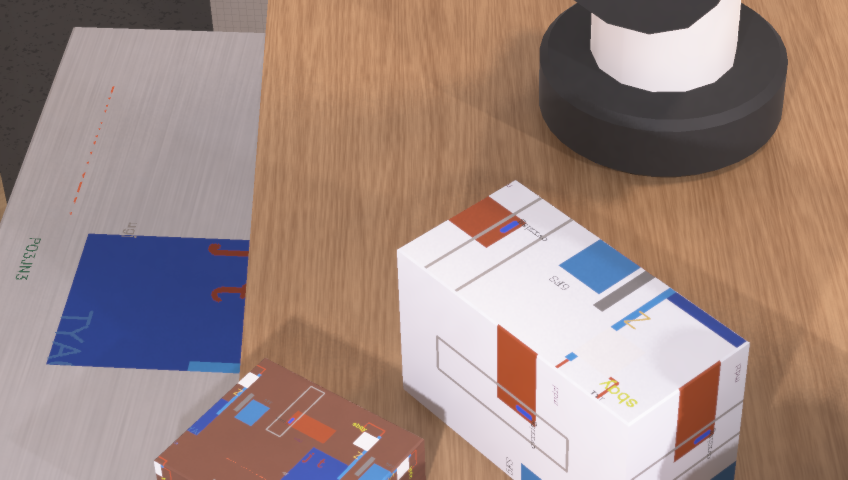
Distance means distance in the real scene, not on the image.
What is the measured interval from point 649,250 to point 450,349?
151 mm

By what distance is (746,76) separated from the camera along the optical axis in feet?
3.169

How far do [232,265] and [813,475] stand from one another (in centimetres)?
28.1

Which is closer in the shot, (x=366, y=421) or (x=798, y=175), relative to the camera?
(x=366, y=421)

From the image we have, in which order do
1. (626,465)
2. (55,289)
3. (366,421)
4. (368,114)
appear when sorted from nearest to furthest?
(626,465) → (366,421) → (55,289) → (368,114)

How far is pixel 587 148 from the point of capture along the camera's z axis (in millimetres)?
967

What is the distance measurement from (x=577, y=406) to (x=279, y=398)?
0.442 ft

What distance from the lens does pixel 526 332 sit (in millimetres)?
772

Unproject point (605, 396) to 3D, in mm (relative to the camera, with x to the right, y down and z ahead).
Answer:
(67, 58, 745)

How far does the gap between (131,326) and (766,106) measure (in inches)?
12.45

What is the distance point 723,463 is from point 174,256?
0.280 meters

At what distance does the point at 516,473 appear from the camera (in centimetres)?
81.9

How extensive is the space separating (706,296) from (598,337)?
14.7cm

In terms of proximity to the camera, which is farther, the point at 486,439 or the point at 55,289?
the point at 55,289

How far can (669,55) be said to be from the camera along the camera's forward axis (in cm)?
94.4

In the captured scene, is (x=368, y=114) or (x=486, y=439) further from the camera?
(x=368, y=114)

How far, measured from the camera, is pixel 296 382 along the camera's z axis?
2.724 ft

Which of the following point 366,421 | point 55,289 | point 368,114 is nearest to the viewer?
point 366,421

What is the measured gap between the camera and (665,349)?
763mm

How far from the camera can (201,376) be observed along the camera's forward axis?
87.4 centimetres

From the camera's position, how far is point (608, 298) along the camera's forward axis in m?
0.785

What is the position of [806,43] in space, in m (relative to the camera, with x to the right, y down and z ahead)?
(0.198, -0.102, 1.043)

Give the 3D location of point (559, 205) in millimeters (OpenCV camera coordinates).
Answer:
(64, -16, 952)
